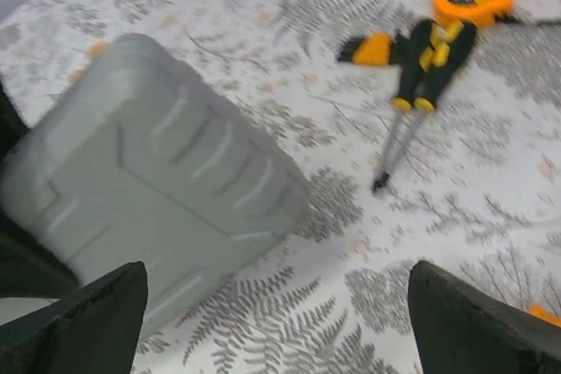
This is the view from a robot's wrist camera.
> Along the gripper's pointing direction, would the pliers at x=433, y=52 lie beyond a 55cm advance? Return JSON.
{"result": false}
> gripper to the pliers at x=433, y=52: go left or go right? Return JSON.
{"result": "right"}
